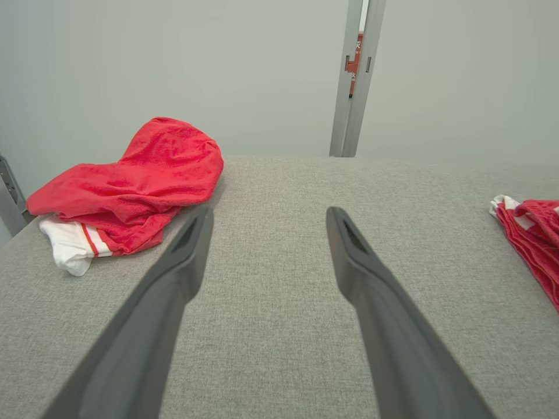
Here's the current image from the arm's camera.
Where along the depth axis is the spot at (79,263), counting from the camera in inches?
about 9.4 inches

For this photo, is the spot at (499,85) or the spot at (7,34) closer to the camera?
the spot at (7,34)

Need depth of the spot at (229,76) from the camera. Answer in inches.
about 27.0 inches

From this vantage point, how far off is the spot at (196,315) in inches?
about 8.5 inches

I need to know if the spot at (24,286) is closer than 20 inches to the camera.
yep

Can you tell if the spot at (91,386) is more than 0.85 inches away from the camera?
yep

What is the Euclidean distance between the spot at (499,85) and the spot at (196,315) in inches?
about 35.4 inches

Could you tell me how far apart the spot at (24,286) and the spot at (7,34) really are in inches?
about 28.9 inches

